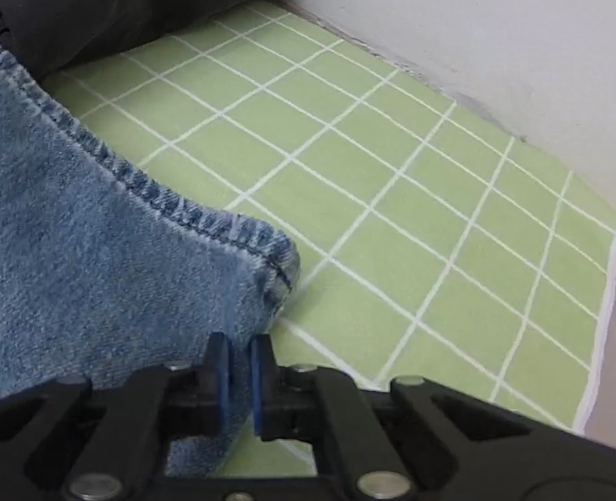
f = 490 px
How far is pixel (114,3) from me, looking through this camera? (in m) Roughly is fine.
0.21
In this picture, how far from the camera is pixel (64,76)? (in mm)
236
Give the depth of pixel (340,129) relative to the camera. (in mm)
265
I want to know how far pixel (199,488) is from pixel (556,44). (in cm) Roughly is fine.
30
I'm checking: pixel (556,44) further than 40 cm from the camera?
no
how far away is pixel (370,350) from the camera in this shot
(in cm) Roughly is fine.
19
